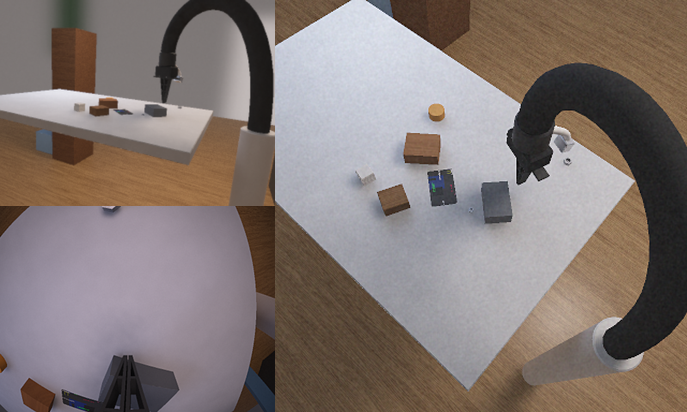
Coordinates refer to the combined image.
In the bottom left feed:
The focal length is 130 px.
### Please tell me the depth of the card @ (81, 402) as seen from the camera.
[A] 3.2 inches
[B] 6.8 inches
[B]

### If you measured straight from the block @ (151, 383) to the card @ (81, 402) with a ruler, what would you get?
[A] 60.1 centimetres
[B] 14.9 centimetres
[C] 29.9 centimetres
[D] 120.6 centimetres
[B]

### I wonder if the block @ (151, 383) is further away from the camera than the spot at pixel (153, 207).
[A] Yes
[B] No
[A]

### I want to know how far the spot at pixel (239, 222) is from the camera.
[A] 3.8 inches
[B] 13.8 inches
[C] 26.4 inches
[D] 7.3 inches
[A]

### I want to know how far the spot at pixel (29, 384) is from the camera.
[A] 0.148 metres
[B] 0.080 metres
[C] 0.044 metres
[A]

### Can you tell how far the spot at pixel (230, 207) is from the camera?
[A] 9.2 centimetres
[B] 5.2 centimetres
[A]

